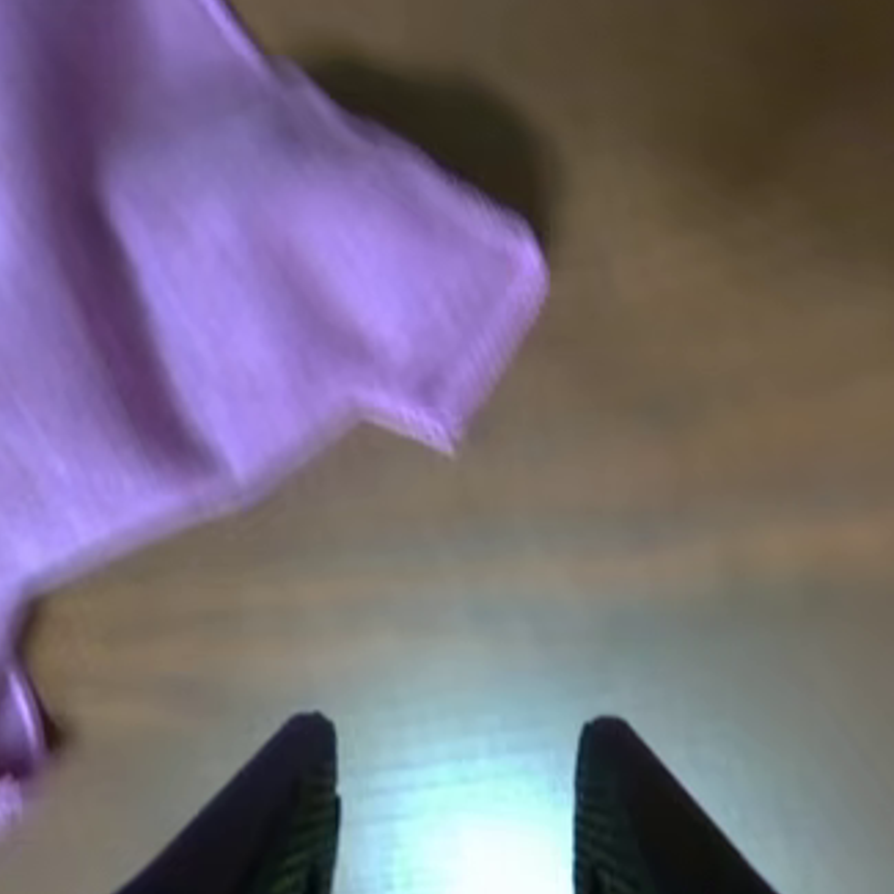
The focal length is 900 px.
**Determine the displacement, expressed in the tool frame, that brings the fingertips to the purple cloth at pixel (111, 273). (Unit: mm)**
left 84, then up 22, then forward 143

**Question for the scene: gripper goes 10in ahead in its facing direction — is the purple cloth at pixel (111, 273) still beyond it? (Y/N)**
N

